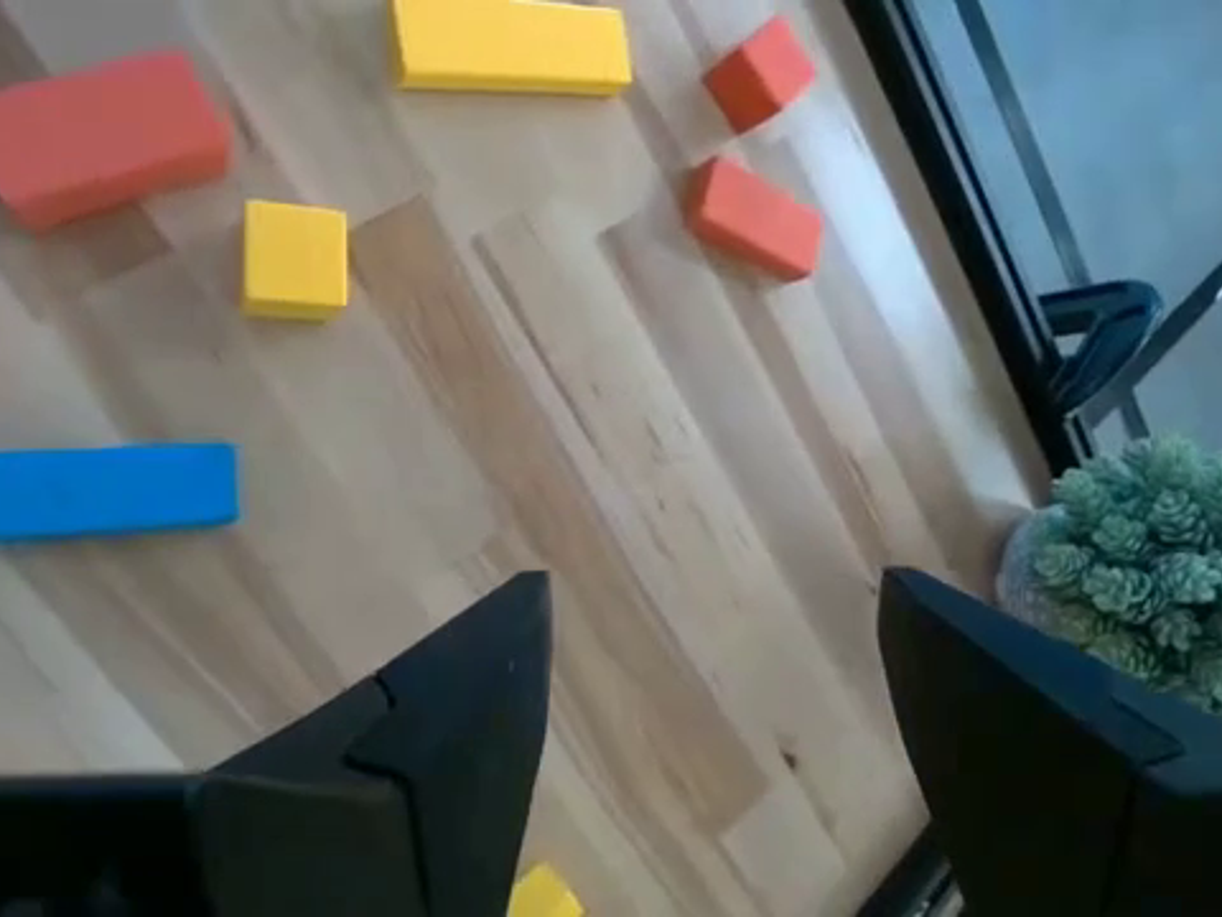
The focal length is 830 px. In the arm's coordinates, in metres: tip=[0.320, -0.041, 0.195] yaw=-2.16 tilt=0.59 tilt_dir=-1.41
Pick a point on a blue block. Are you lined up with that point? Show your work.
Blue block: at (131, 487)
Spot straight below the gripper: (416, 526)
Gap right in the image ≈ -0.087 m
Gap up in the image ≈ 0.014 m
Image right, in the arm's axes = (cos(yaw), sin(yaw)) = (cos(-2.16), sin(-2.16)) = (-0.556, -0.831)
Image up, in the arm's axes = (-sin(yaw), cos(yaw)) = (0.831, -0.556)
Move = gap right × image right + gap up × image up = -0.087 × (-0.556, -0.831) + 0.014 × (0.831, -0.556) = (0.060, 0.065) m
New position = tip + move = (0.320, -0.041) + (0.060, 0.065) = (0.380, 0.024) m
Distance to move = √(0.060² + 0.065²) = 0.088 m
Lined up (within 0.02 m)? 0.088 ≥ 0.02, so no
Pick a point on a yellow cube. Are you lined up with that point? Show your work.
Yellow cube: at (294, 258)
Spot straight below the gripper: (416, 526)
Gap right in the image ≈ -0.045 m
Gap up in the image ≈ 0.083 m
Image right, in the arm's axes = (cos(yaw), sin(yaw)) = (cos(-2.16), sin(-2.16)) = (-0.556, -0.831)
Image up, in the arm's axes = (-sin(yaw), cos(yaw)) = (0.831, -0.556)
Move = gap right × image right + gap up × image up = -0.045 × (-0.556, -0.831) + 0.083 × (0.831, -0.556) = (0.094, -0.009) m
New position = tip + move = (0.320, -0.041) + (0.094, -0.009) = (0.414, -0.050) m
Distance to move = √(0.094² + (-0.009)²) = 0.094 m
Lined up (within 0.02 m)? 0.094 ≥ 0.02, so no
